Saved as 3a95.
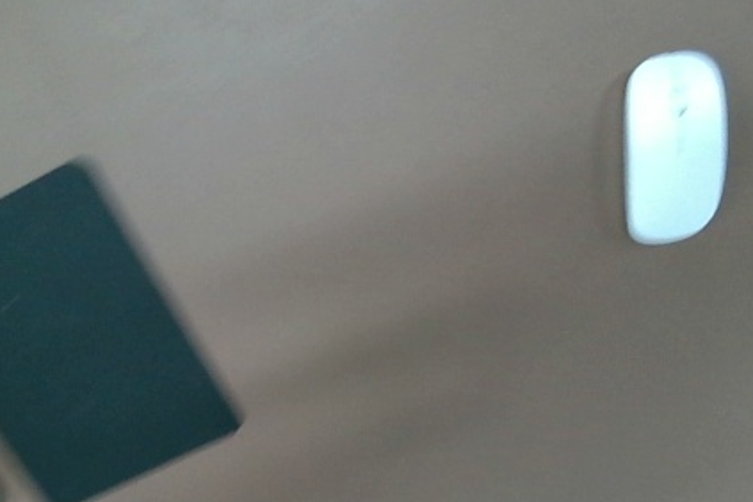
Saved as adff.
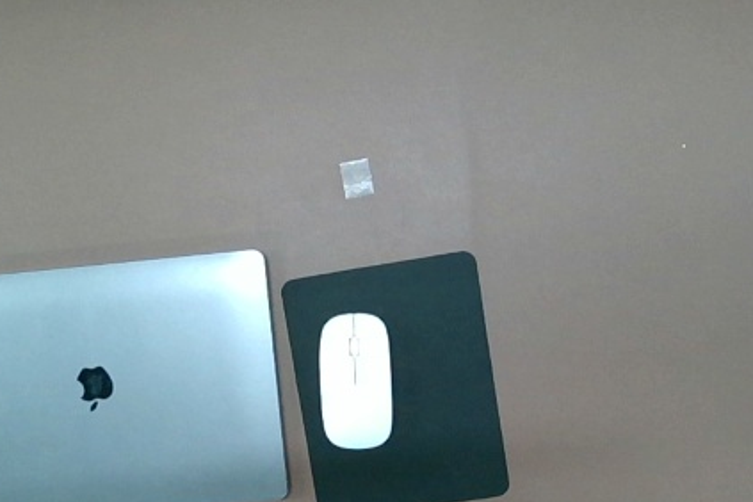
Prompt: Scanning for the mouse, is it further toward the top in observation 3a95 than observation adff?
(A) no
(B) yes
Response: B

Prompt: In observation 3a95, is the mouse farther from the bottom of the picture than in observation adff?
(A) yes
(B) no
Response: A

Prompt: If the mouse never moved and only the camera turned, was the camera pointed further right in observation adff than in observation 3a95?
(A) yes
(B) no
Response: A

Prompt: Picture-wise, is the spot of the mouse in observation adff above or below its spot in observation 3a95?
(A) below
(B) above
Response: A

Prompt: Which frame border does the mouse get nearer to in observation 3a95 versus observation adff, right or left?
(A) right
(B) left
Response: A

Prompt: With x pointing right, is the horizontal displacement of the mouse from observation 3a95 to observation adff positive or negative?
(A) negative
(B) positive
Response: A

